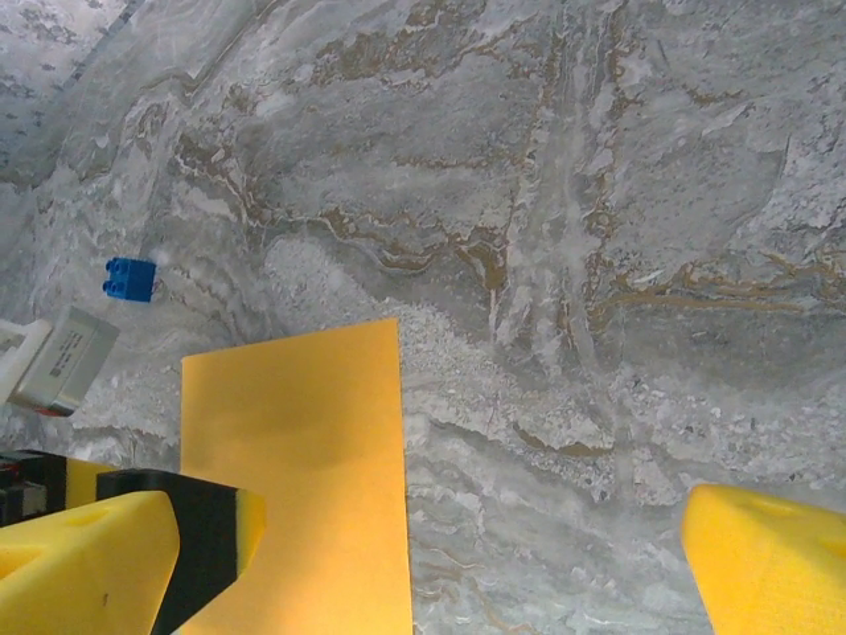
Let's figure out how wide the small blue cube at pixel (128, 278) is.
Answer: 3.4 cm
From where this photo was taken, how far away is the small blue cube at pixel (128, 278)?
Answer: 38.8 cm
